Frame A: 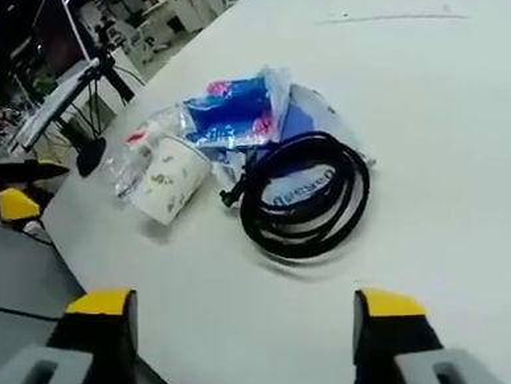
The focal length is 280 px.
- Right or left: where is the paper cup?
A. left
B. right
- A.
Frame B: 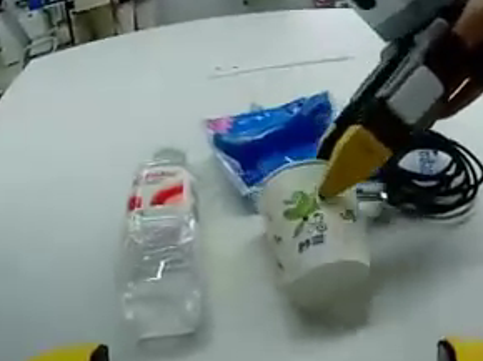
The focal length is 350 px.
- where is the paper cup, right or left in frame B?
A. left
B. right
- B.
